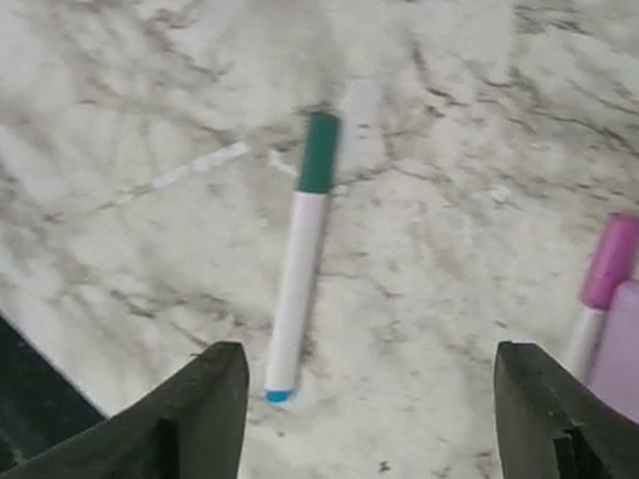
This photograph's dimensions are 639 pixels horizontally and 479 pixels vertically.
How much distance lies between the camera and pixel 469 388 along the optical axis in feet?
0.958

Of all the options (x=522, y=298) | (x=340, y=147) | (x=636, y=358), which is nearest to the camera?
(x=636, y=358)

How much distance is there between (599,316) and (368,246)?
9.7cm

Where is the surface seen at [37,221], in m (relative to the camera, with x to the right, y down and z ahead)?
(-0.146, -0.009, 0.435)

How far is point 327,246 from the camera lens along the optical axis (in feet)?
1.057

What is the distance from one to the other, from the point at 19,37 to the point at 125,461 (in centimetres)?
37.9

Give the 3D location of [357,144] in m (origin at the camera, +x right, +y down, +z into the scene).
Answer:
(0.015, -0.037, 0.307)

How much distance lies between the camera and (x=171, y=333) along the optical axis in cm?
38.6

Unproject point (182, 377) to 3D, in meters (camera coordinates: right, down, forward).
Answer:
(-0.020, 0.021, 0.124)

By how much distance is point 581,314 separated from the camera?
25.0 cm

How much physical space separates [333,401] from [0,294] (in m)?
0.230

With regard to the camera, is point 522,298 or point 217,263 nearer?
point 522,298

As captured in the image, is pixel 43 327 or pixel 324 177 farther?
pixel 43 327

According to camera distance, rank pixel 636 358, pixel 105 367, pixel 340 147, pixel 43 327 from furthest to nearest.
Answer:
pixel 43 327, pixel 105 367, pixel 340 147, pixel 636 358

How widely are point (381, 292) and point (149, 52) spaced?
155 mm

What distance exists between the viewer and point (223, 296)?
0.361m

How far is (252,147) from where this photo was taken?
33.9cm

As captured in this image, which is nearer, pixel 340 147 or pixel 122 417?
pixel 122 417

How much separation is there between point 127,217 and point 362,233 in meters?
0.135

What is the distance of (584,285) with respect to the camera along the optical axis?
25.1 cm

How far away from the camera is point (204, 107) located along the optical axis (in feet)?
1.157

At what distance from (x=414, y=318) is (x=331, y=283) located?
40 mm

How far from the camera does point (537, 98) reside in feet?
0.857
